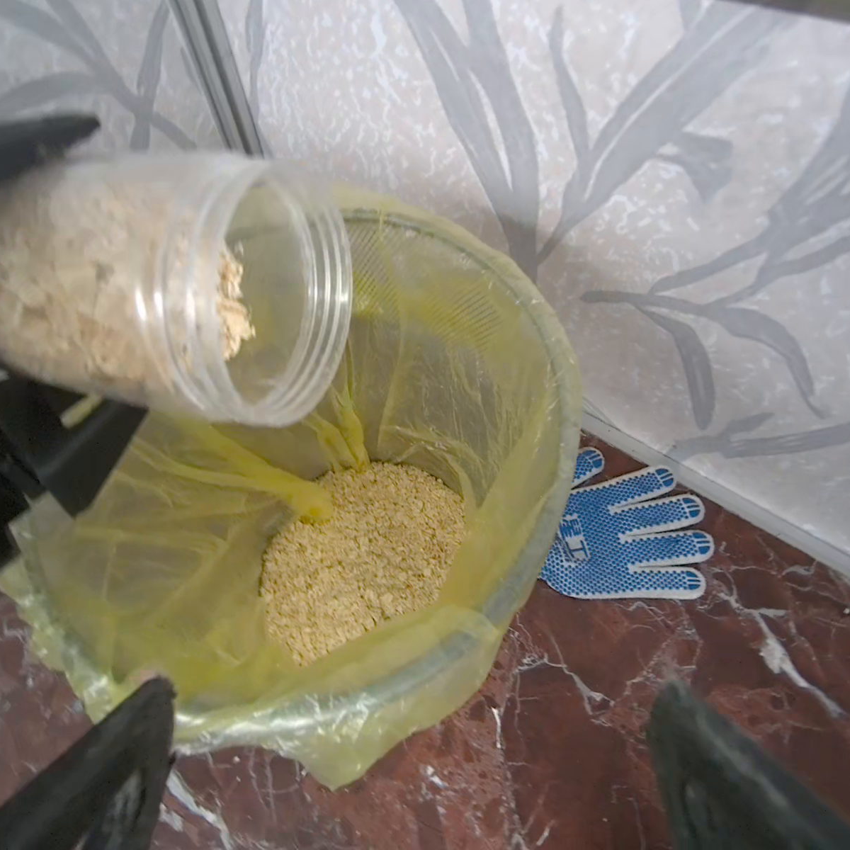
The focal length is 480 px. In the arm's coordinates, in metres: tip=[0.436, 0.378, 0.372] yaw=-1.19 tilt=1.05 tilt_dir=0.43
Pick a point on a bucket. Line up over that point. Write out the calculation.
Bucket: pixel (545, 352)
Spot straight below the gripper: (431, 733)
Offset right in the picture ≈ 0.059 m
Offset up in the picture ≈ 0.148 m
Picture right, in the arm's axes = (cos(yaw), sin(yaw)) = (cos(-1.19), sin(-1.19)) = (0.372, -0.928)
Picture up, in the arm's axes = (-sin(yaw), cos(yaw)) = (0.928, 0.372)
Move = offset right × picture right + offset up × picture up = 0.059 × (0.372, -0.928) + 0.148 × (0.928, 0.372) = (0.159, 0.000) m
New position = tip + move = (0.436, 0.378) + (0.159, 0.000) = (0.595, 0.378) m
Distance to move = √(0.159² + 0.000²) = 0.159 m
Already lined up (within 0.02 m)? 0.159 ≥ 0.02, so no
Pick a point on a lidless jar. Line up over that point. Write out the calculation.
Lidless jar: pixel (156, 288)
Spot straight below the gripper: (431, 733)
Offset right in the picture ≈ -0.054 m
Offset up in the picture ≈ 0.071 m
Picture right, in the arm's axes = (cos(yaw), sin(yaw)) = (cos(-1.19), sin(-1.19)) = (0.372, -0.928)
Picture up, in the arm's axes = (-sin(yaw), cos(yaw)) = (0.928, 0.372)
Move = offset right × picture right + offset up × picture up = -0.054 × (0.372, -0.928) + 0.071 × (0.928, 0.372) = (0.046, 0.077) m
New position = tip + move = (0.436, 0.378) + (0.046, 0.077) = (0.482, 0.455) m
Distance to move = √(0.046² + 0.077²) = 0.090 m
Already lined up (within 0.02 m)? 0.090 ≥ 0.02, so no
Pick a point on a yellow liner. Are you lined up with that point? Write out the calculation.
Yellow liner: pixel (198, 561)
Spot straight below the gripper: (431, 733)
Offset right in the picture ≈ -0.158 m
Offset up in the picture ≈ 0.095 m
Picture right, in the arm's axes = (cos(yaw), sin(yaw)) = (cos(-1.19), sin(-1.19)) = (0.372, -0.928)
Picture up, in the arm's axes = (-sin(yaw), cos(yaw)) = (0.928, 0.372)
Move = offset right × picture right + offset up × picture up = -0.158 × (0.372, -0.928) + 0.095 × (0.928, 0.372) = (0.029, 0.182) m
New position = tip + move = (0.436, 0.378) + (0.029, 0.182) = (0.465, 0.560) m
Distance to move = √(0.029² + 0.182²) = 0.184 m
Lined up (within 0.02 m)? 0.184 ≥ 0.02, so no
